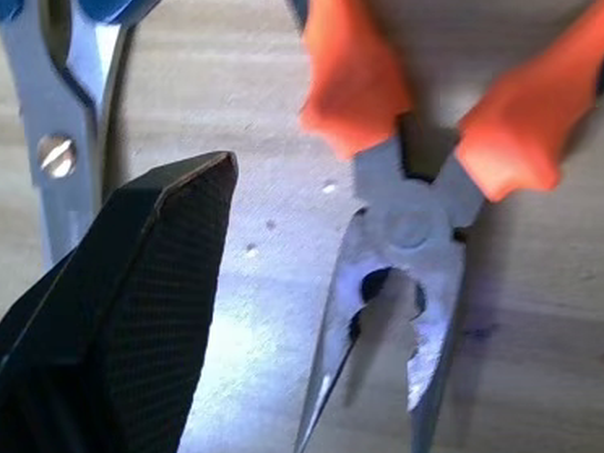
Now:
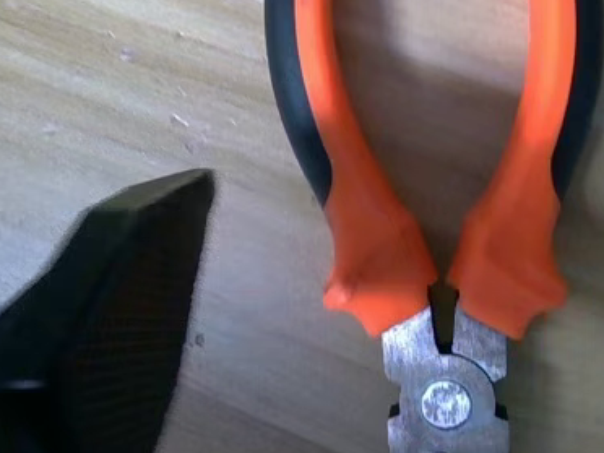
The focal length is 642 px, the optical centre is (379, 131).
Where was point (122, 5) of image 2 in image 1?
out of view
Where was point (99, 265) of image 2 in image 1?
on the gripper
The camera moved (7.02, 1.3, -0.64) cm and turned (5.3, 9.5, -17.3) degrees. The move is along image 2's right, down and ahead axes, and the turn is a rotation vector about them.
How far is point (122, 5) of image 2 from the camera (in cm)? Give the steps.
Same point in image 1: out of view, so can't triangulate
Estimated depth ≈ 13.1 cm
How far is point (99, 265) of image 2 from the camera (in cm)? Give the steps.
Same point in image 1: it moves with the camera, so can't triangulate
Estimated depth ≈ 6.8 cm
